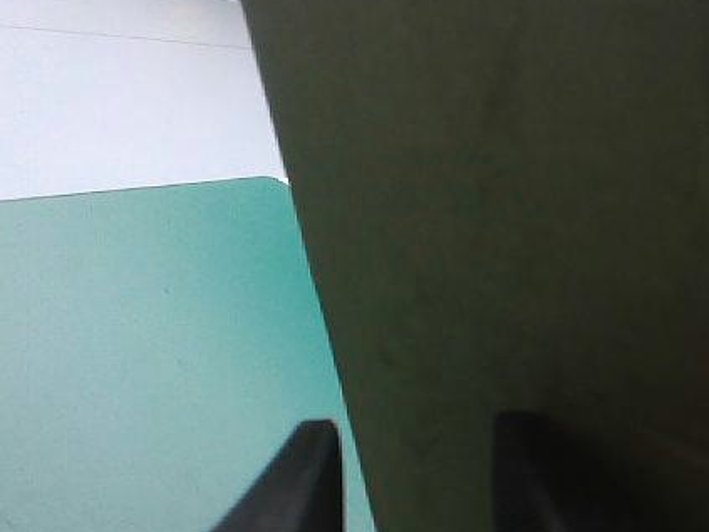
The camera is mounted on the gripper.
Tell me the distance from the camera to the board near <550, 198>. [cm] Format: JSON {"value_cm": 9.6}
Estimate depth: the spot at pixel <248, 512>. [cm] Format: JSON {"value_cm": 9.1}
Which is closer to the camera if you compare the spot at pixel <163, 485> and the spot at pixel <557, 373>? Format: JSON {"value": "spot at pixel <557, 373>"}
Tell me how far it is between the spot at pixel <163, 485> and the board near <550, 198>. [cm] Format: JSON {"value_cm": 57.9}
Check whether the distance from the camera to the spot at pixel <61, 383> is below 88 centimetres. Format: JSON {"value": true}
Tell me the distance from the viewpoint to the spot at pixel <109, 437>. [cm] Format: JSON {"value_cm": 63.8}
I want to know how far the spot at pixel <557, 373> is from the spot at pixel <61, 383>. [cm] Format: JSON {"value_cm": 60.8}
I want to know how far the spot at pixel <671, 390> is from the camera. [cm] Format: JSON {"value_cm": 9.0}
